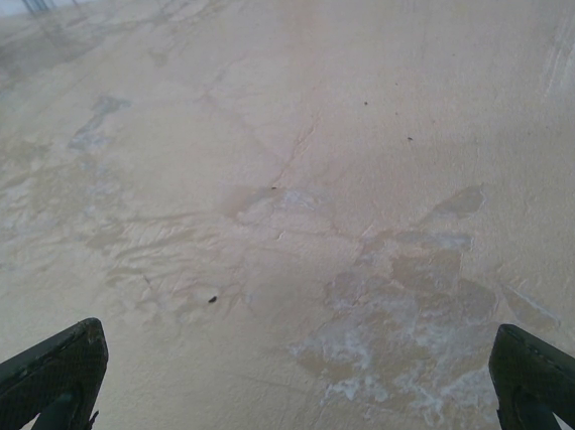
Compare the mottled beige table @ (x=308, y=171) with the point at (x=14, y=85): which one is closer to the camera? The nearer one is the mottled beige table @ (x=308, y=171).
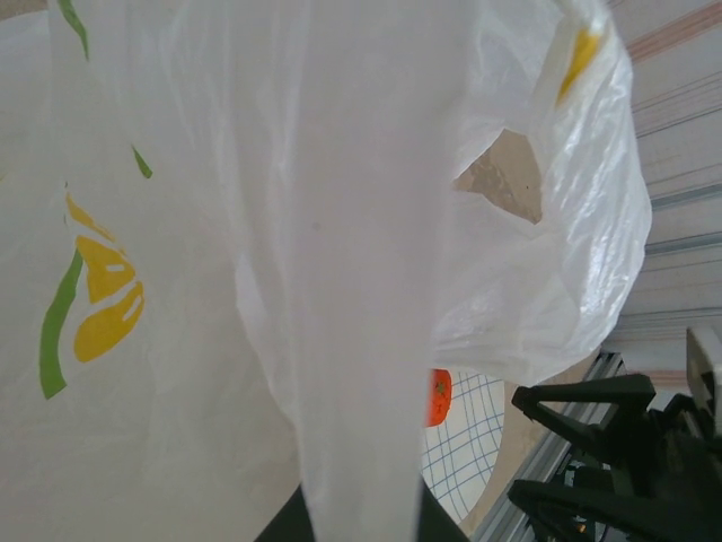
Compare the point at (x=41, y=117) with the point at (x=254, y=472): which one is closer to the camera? The nearer one is the point at (x=41, y=117).
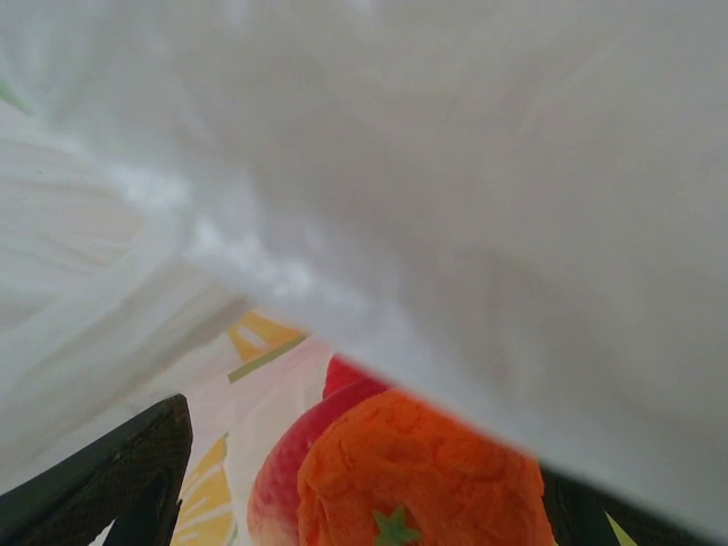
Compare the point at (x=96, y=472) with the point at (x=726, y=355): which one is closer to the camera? The nearer one is the point at (x=96, y=472).
